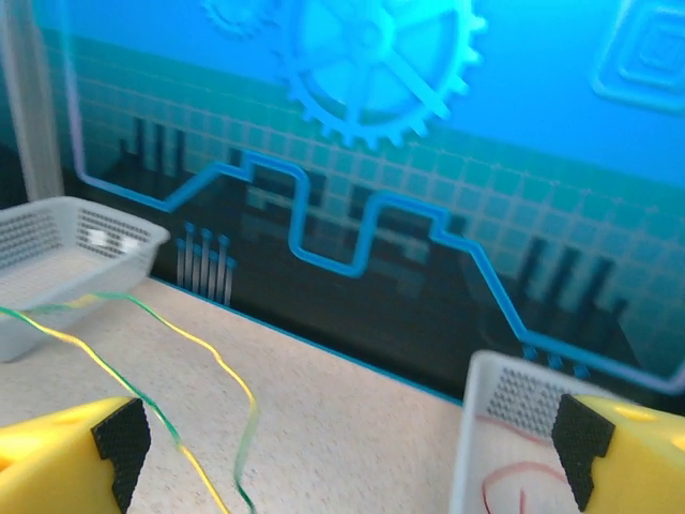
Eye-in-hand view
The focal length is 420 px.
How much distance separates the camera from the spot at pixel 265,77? 61 cm
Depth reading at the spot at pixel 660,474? 6 cm
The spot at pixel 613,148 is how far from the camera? 49 cm
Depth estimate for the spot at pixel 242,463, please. 51 cm
